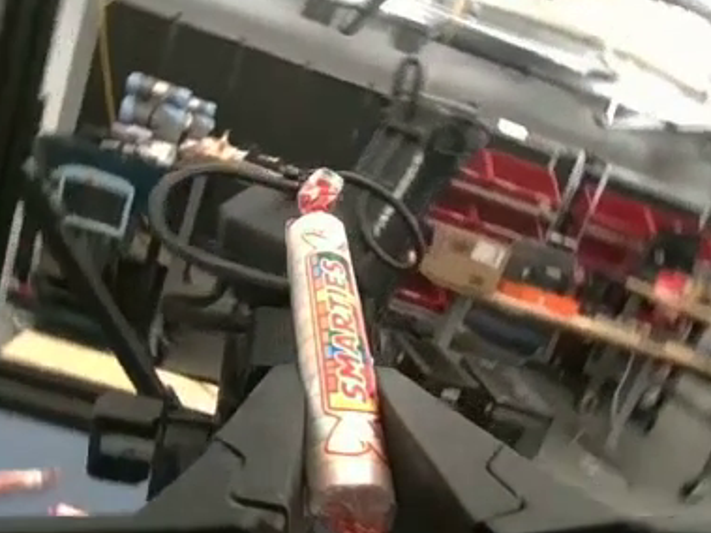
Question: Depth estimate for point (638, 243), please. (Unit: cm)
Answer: Approximately 453.9 cm

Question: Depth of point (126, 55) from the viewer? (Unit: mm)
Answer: Approximately 4050 mm

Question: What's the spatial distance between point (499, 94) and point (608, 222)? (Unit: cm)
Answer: Approximately 121.6 cm

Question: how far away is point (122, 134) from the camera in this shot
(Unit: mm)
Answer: Approximately 2474 mm

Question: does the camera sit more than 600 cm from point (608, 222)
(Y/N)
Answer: N

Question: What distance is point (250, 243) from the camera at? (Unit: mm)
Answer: Approximately 330 mm

